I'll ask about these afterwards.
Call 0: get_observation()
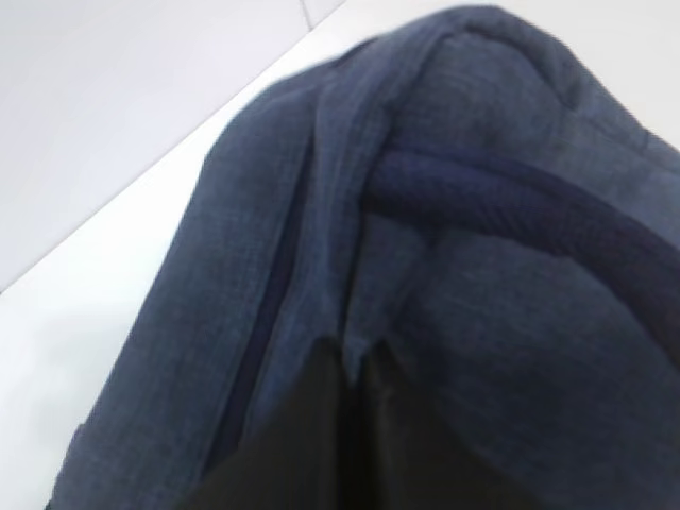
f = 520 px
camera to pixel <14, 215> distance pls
36.3 centimeters
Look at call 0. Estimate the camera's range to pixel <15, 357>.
34.5 centimeters
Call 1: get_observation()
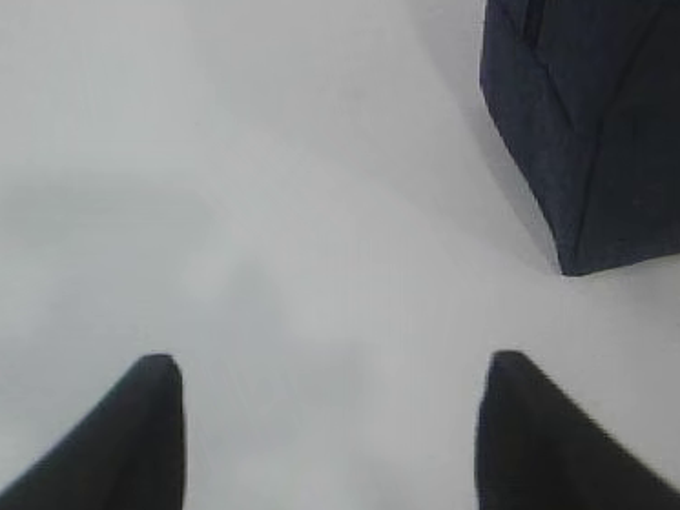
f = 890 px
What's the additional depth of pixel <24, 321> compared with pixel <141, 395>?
23.6 centimeters
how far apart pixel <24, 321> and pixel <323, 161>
13.2 centimeters
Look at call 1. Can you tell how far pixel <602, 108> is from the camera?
25.1 centimeters
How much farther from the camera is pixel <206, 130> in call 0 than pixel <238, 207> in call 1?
7.5 centimeters
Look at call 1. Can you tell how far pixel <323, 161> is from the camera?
36.7 centimeters
